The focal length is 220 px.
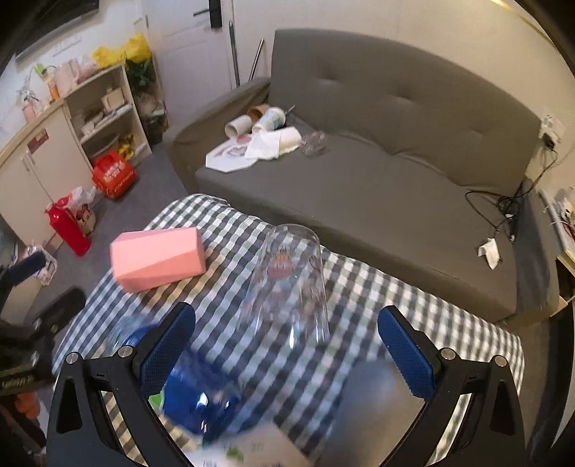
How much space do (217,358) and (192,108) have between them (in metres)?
1.661

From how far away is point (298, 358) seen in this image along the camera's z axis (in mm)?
178

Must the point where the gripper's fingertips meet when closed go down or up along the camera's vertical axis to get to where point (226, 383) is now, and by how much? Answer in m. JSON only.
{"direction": "down", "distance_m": 0.062}

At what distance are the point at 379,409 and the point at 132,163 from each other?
5.879ft

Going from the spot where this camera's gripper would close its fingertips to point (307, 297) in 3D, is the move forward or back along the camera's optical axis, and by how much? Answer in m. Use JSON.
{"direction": "forward", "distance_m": 0.084}

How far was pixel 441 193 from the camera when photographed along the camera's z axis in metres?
0.601

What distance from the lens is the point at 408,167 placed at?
0.680m

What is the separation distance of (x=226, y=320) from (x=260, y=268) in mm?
65

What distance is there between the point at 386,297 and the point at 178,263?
0.209 metres

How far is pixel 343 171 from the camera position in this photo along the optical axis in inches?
25.69

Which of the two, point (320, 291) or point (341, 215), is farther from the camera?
point (341, 215)

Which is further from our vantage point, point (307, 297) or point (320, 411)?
point (307, 297)

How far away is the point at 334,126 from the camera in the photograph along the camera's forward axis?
31.55 inches

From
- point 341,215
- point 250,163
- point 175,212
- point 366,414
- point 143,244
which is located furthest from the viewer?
point 250,163

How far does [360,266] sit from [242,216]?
154 mm

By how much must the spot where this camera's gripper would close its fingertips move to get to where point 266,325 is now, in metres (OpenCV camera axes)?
(-0.020, 0.042, 0.068)

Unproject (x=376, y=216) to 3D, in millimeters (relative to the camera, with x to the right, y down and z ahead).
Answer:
(232, -67, 546)

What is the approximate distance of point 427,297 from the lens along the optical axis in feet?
0.673

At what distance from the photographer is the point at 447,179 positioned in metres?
0.652

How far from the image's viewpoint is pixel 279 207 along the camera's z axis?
57.7cm

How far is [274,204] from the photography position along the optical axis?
582mm

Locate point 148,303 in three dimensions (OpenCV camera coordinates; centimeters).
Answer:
(-15.6, 6.9, 20.6)

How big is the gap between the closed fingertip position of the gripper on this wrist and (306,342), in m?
0.081

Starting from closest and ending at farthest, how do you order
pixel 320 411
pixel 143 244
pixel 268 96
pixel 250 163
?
pixel 320 411, pixel 143 244, pixel 250 163, pixel 268 96

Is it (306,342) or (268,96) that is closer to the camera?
(306,342)

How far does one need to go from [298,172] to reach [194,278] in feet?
1.669

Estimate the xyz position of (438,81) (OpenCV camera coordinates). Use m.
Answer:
(0.519, -0.551, 0.474)
